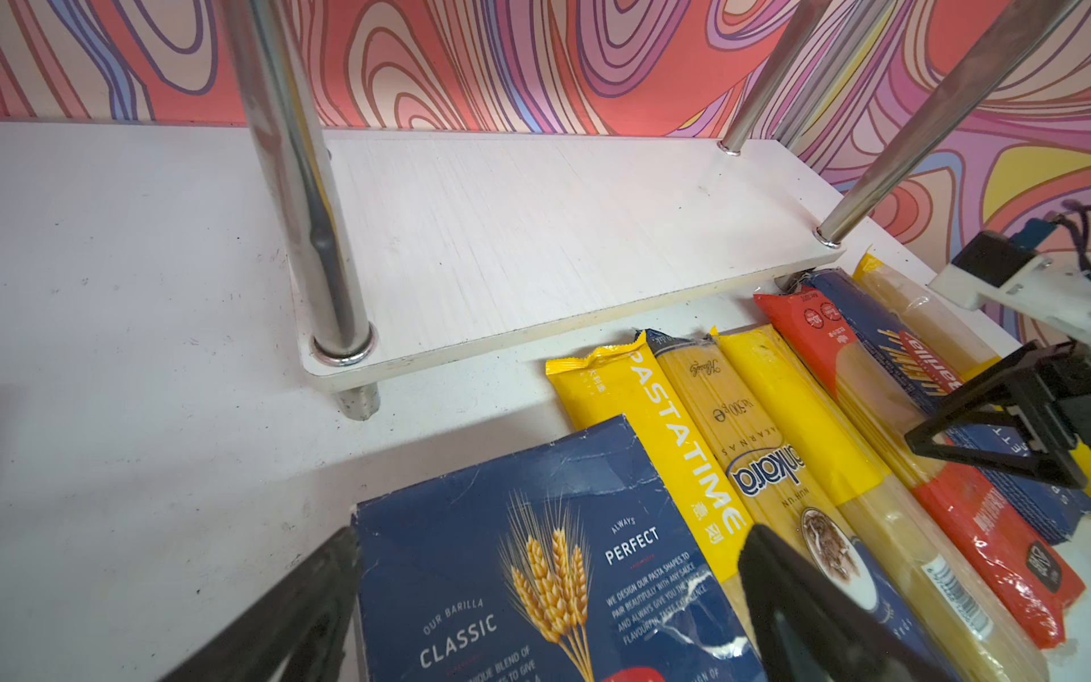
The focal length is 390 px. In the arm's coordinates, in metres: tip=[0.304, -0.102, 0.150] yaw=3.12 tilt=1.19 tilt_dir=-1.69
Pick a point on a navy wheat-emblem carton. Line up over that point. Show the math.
Navy wheat-emblem carton: at (536, 569)
Where the gripper would land: (502, 604)
Gap right in the picture ≈ 0.013 m
Gap up in the picture ≈ 0.011 m
Picture right, in the arm's axes = (cos(yaw), sin(yaw)) = (cos(3.12), sin(3.12)) = (-1.000, 0.022)
Picture up, in the arm's axes = (-sin(yaw), cos(yaw)) = (-0.022, -1.000)
Move = gap right × picture right + gap up × picture up = 0.013 × (-1.000, 0.022) + 0.011 × (-0.022, -1.000) = (-0.013, -0.011) m
Goal = tip + move = (0.304, -0.102) + (-0.013, -0.011) = (0.291, -0.113) m
Length of the move = √((-0.013)² + (-0.011)²) = 0.017 m
Lined up before the move (within 0.02 m)? 0.017 < 0.02, so yes
